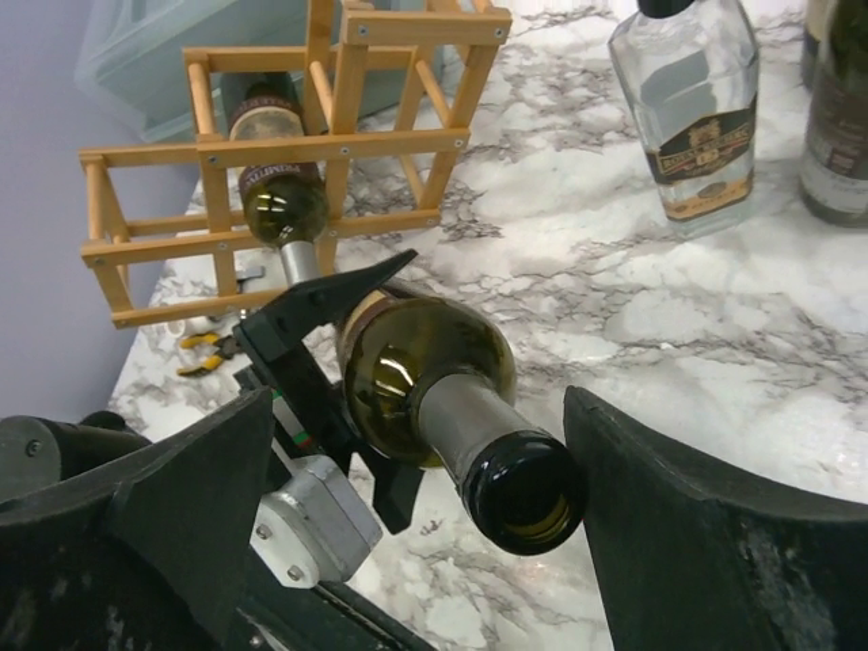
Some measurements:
So that the arms' paths don't cross, which object should the left-hand arm in the image handle, the wine bottle at column 285, row 200 or the dark brown paper label at column 715, row 139?
[A] the dark brown paper label
[B] the wine bottle
Answer:
B
If a scanner swept across the photo starting from its right edge, which would it reach first, the wine bottle at column 285, row 200 or the dark brown paper label at column 715, row 139?
[A] the wine bottle
[B] the dark brown paper label
Answer:
B
